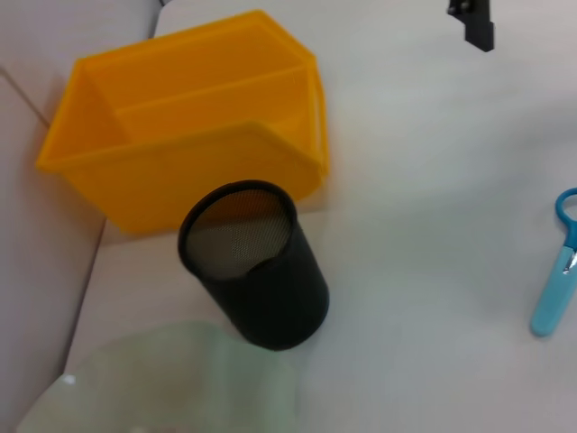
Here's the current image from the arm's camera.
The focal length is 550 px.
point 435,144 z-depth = 19.1 inches
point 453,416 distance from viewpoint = 13.8 inches
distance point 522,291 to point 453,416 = 4.0 inches
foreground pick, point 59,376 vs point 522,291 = Point 522,291
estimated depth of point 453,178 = 18.1 inches
